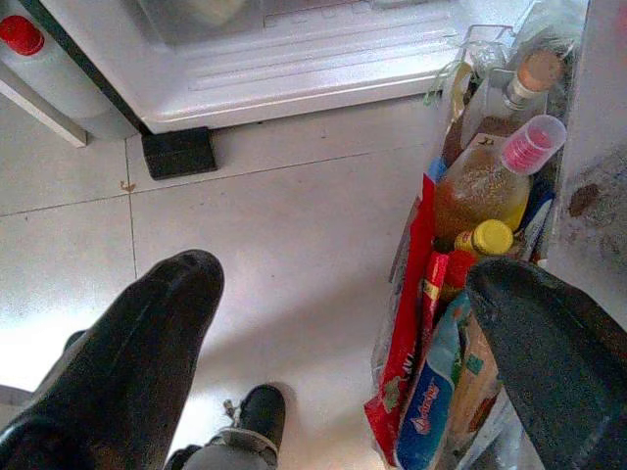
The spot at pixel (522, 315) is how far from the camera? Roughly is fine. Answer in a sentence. It's 8 centimeters away.
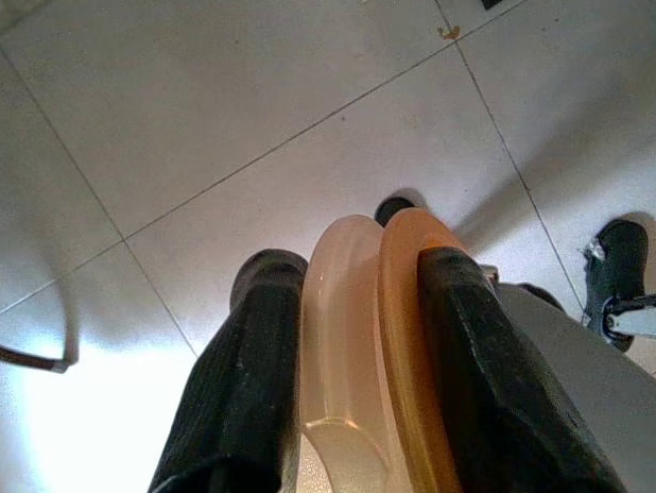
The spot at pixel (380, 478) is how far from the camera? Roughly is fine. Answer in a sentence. It's 7 centimeters away.
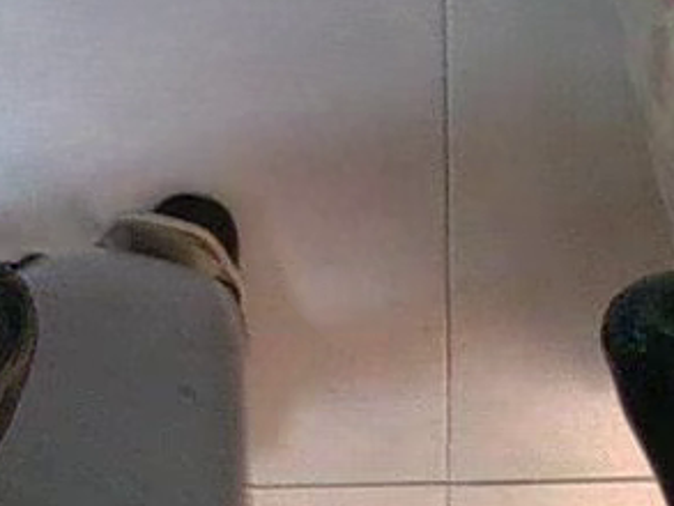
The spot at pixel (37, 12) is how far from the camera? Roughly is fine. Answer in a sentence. It's 58 centimeters away.
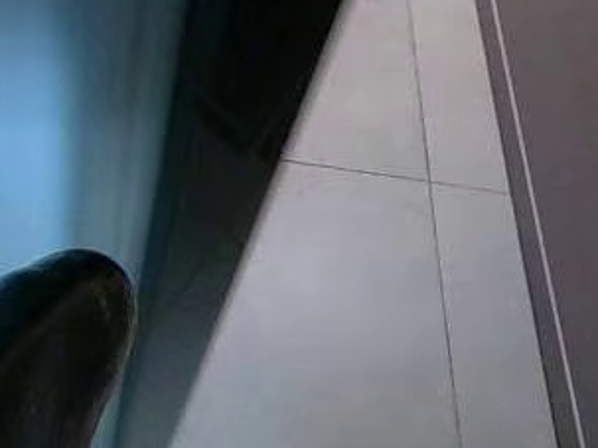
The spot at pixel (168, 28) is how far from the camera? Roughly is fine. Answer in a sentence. It's 13 centimeters away.
